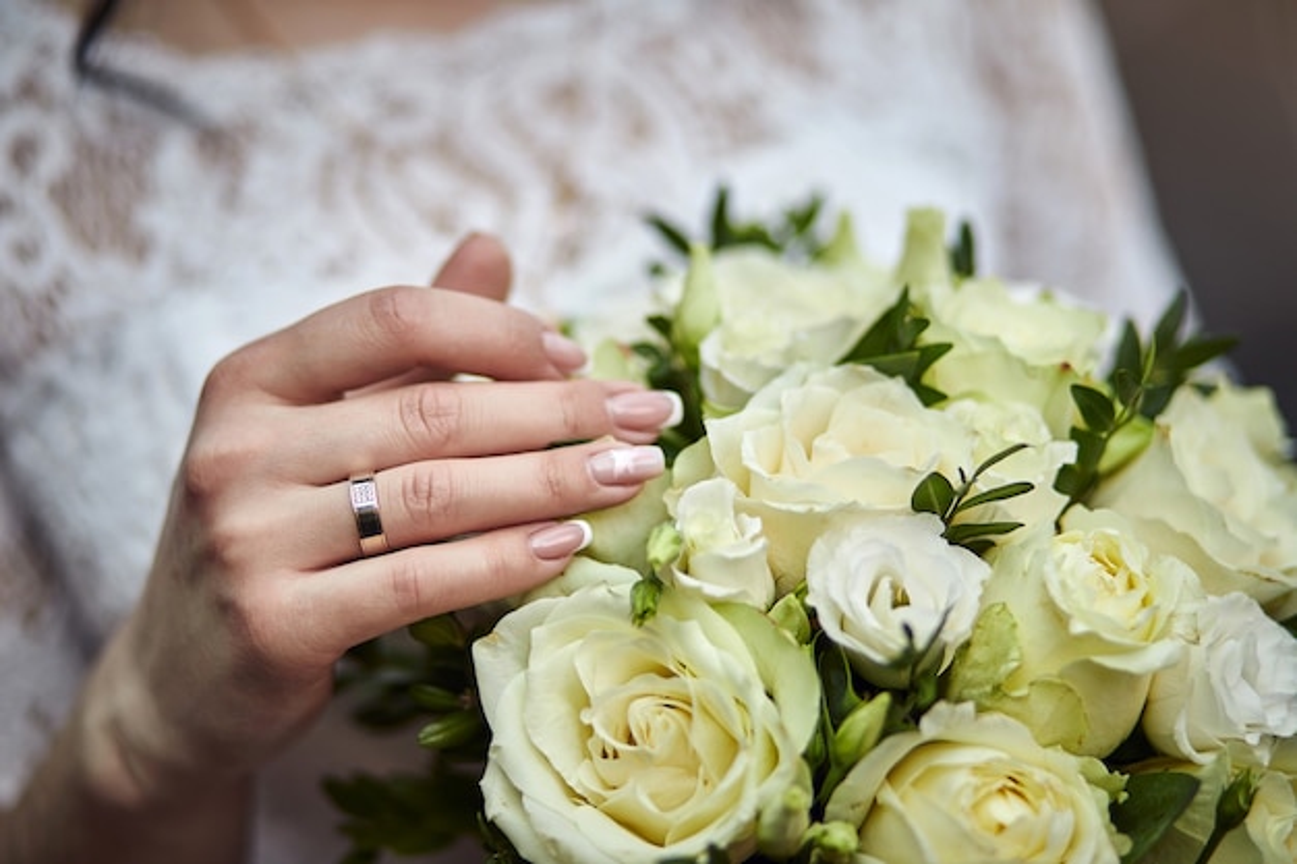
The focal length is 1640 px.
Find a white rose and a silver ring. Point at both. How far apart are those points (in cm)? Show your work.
White rose: pixel (831, 454), depth ≈ 33.7 cm
Silver ring: pixel (367, 514), depth ≈ 36.2 cm
Difference across the image ≈ 10.1 cm
Depth difference = 36.2 - 33.7 = 2.5 cm
Straight-line distance = √(difference across the image² + depth difference²) = √(10.1² + 2.5²) = 10.4 cm
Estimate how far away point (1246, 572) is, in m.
0.35
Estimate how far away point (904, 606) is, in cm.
32.2
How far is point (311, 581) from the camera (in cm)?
36.1
